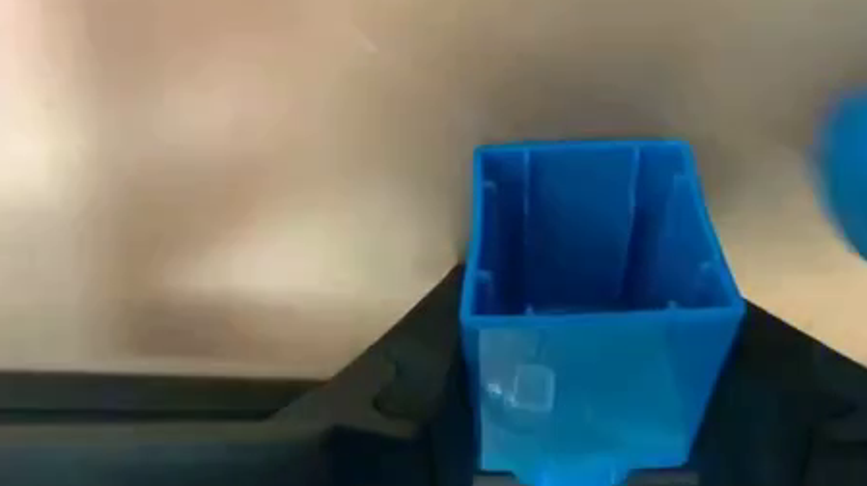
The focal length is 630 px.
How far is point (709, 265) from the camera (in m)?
0.076
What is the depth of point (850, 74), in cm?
9.0
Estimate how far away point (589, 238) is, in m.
0.098
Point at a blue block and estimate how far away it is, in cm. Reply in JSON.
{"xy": [601, 297], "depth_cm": 10.7}
